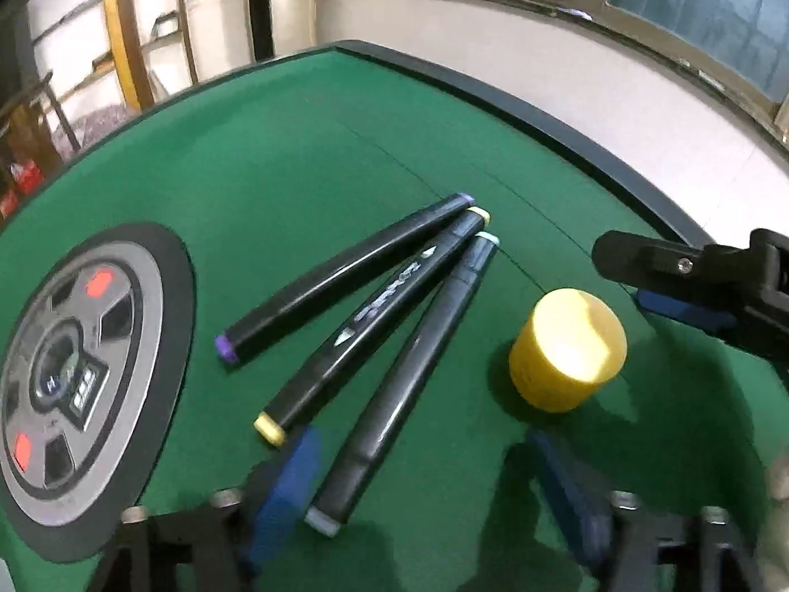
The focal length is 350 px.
To swap the long black bar at 368,444 and the yellow jar at 568,350, which way should someone at the camera slide the long black bar at 368,444, left or right?
Options: left | right
-> right
If the photo is cropped starting at the upper edge, would the yellow jar at 568,350 be removed before the long black bar at 368,444?
Options: no | yes
-> yes
Taking x as the pixel column, increasing rightward, which object would argmax over x return: the yellow jar at 568,350 or the long black bar at 368,444?
Options: the long black bar | the yellow jar
-> the yellow jar
